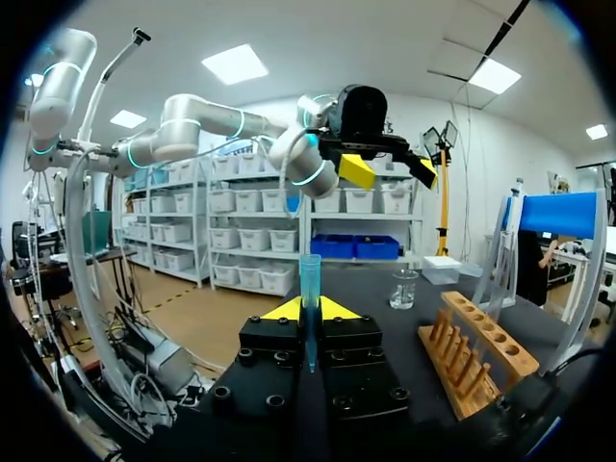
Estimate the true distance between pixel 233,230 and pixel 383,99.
In the real scene, pixel 233,230 and pixel 383,99 are separated by 220 centimeters, point to point.
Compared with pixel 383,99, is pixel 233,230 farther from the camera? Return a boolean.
true
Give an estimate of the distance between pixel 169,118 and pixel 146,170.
The estimated distance from pixel 146,170 to pixel 169,118 is 310 centimeters.
